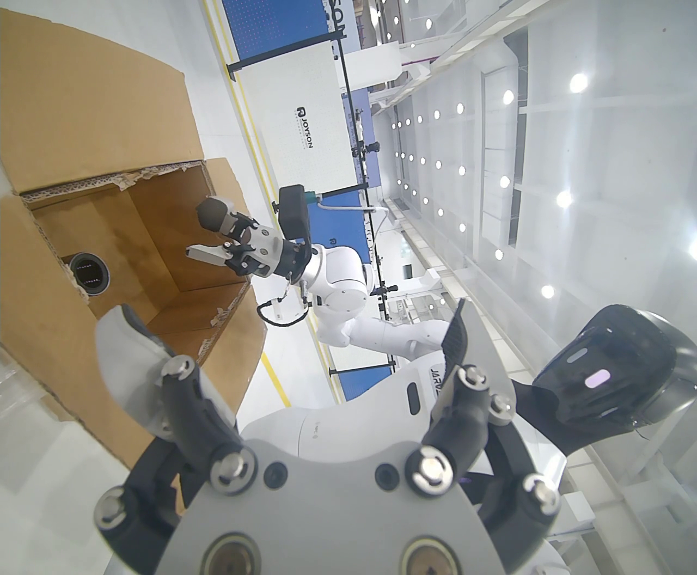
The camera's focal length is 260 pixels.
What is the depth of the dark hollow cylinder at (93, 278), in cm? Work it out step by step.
Real size ≈ 5.0 cm
Edges: (80, 252), (101, 293)
Size in the image = √((101 − 80)² + (293 − 252)²) = 46 px
Distance = focal length × real size ÷ size in the image = 260 × 5.0 ÷ 46 = 28.3 cm
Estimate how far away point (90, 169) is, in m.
0.207
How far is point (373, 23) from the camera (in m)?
5.363
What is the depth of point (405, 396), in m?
0.501
